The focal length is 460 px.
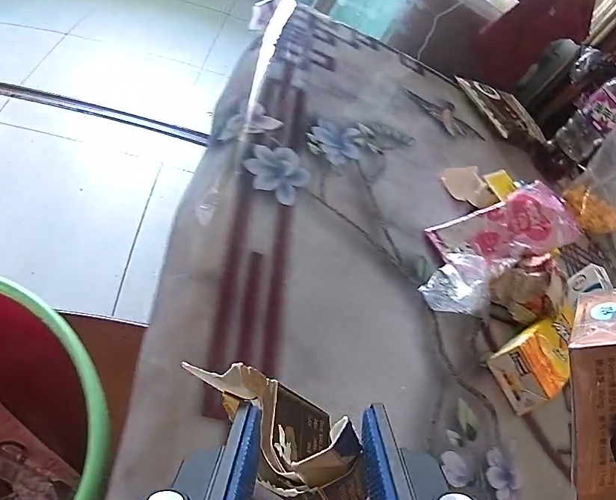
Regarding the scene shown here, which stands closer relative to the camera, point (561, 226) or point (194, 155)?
point (561, 226)

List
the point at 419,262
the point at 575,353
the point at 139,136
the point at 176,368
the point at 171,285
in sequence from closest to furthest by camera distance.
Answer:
1. the point at 575,353
2. the point at 176,368
3. the point at 171,285
4. the point at 419,262
5. the point at 139,136

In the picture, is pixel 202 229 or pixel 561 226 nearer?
pixel 202 229

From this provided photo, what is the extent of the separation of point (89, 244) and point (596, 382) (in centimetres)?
115.8

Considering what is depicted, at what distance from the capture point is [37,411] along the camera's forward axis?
0.392 m

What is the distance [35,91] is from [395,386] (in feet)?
4.989

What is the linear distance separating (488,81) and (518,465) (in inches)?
43.53

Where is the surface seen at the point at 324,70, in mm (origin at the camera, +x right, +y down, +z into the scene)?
(19, -216, 522)

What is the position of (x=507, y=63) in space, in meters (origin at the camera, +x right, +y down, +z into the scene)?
(0.527, -0.517, 1.085)

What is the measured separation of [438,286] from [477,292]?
33 millimetres

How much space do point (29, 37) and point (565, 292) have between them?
1.907 meters

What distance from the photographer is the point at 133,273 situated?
1.086m

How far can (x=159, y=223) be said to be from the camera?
1203mm

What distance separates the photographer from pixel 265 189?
1.190ft

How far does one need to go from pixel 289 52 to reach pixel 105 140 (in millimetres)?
984

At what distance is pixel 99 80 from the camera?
56.42 inches

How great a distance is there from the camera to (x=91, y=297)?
1003 mm

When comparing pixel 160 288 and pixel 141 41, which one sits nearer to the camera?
pixel 160 288

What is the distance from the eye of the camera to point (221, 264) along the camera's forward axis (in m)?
0.305

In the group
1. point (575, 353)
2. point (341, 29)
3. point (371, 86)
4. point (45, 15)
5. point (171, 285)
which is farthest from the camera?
point (45, 15)

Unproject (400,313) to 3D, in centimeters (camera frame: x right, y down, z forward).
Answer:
(7.2, 4.9, 35.1)

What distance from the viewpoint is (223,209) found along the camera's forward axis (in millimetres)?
334

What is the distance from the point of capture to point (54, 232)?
3.448 feet
